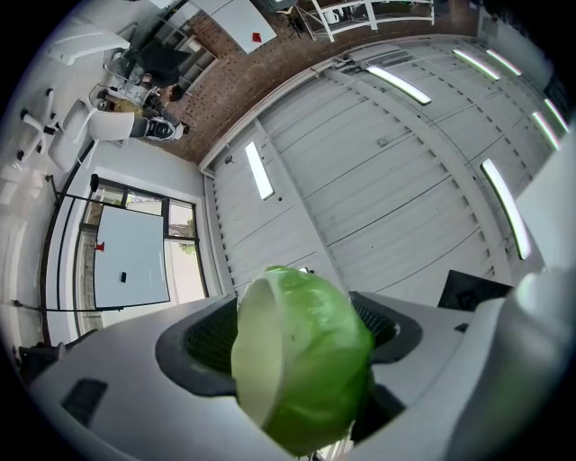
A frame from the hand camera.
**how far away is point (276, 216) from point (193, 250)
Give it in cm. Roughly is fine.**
roughly 185 centimetres

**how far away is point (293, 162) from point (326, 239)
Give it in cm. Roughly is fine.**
roughly 131 centimetres

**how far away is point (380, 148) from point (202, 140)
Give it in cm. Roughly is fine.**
roughly 351 centimetres

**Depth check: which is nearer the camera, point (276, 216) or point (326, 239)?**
Point (326, 239) sits closer.

